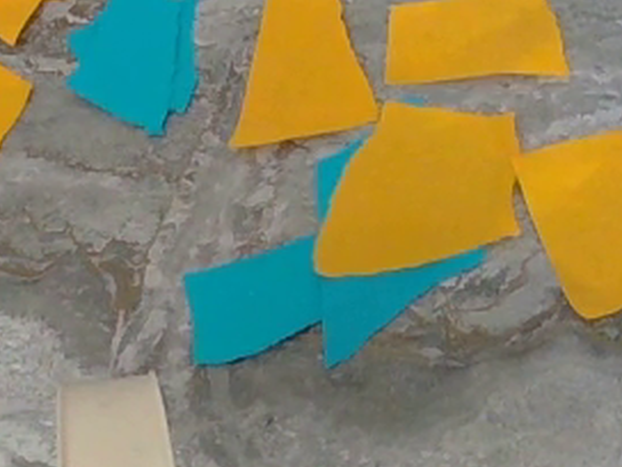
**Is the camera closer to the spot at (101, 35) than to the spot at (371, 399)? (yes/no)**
no

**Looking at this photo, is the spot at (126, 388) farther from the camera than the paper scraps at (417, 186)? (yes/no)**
no

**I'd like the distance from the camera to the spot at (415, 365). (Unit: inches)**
11.6 inches

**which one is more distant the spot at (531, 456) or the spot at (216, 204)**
the spot at (216, 204)

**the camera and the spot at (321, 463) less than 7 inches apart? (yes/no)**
no

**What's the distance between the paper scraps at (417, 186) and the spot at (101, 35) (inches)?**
6.2 inches

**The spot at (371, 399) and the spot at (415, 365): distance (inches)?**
0.7 inches

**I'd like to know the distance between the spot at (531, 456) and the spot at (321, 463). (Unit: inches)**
2.4 inches

